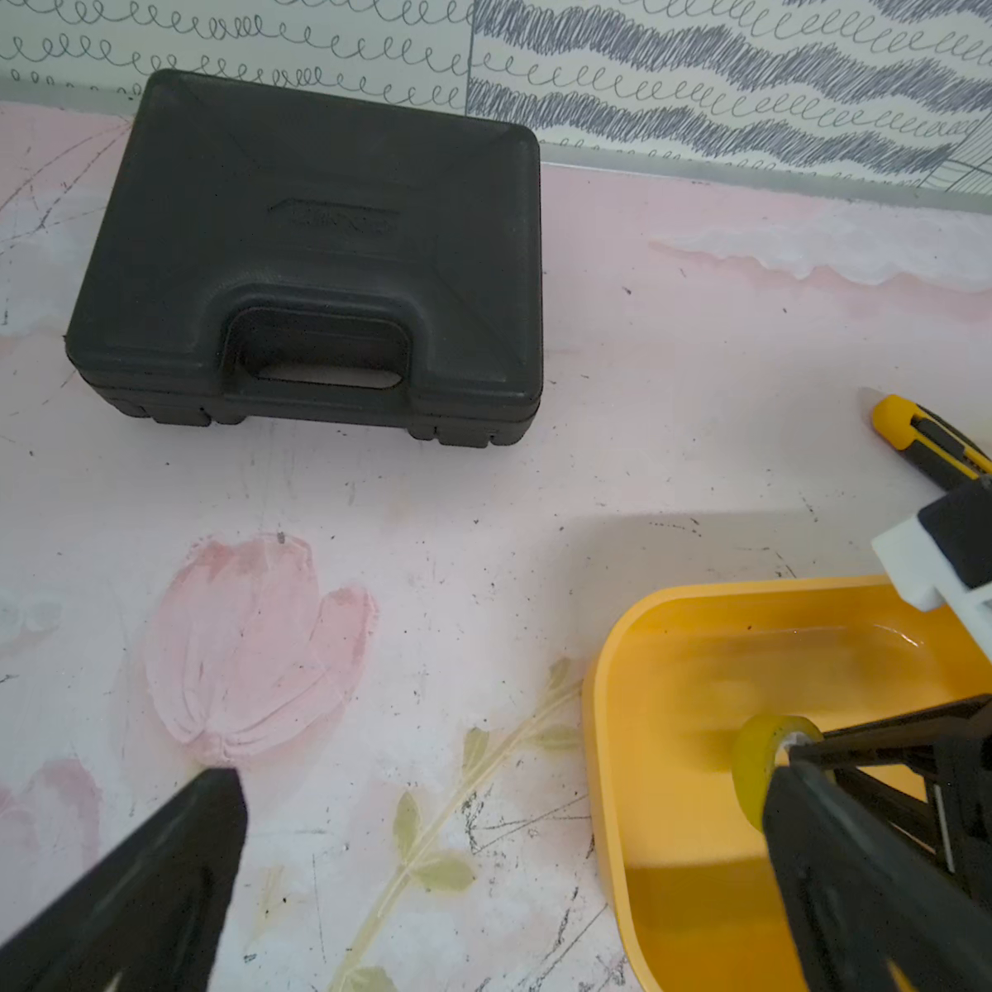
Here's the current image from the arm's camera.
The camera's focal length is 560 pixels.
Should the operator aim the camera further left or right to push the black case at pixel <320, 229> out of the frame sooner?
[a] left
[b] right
[b] right
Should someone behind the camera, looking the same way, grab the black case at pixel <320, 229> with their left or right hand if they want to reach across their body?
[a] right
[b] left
[a] right
